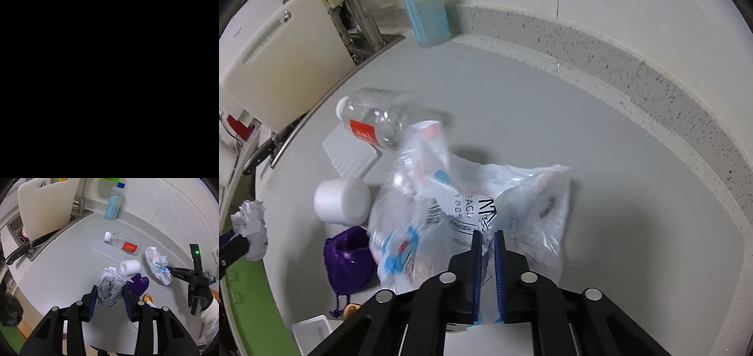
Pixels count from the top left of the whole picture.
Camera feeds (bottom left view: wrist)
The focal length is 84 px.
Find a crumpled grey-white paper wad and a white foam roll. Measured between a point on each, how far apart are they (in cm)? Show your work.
Crumpled grey-white paper wad: at (110, 287), depth ≈ 11.2 cm
White foam roll: at (129, 267), depth ≈ 21.5 cm
Offset across the image ≈ 6.0 cm
Depth offset = 21.5 - 11.2 = 10.3 cm
Straight-line distance = √(offset across the image² + depth offset²) = √(6.0² + 10.3²) = 11.9 cm
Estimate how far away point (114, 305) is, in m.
0.194
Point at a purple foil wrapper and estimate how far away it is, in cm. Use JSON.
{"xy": [139, 284], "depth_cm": 21.1}
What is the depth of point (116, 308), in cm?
19.1
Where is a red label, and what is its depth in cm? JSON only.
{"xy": [129, 247], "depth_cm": 25.8}
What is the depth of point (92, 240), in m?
0.283
